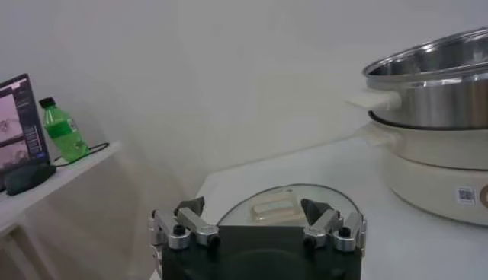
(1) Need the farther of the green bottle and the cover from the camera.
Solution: the green bottle
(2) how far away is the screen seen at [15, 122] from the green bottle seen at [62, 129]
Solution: 8.2 inches
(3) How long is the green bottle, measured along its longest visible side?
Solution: 6.6 inches
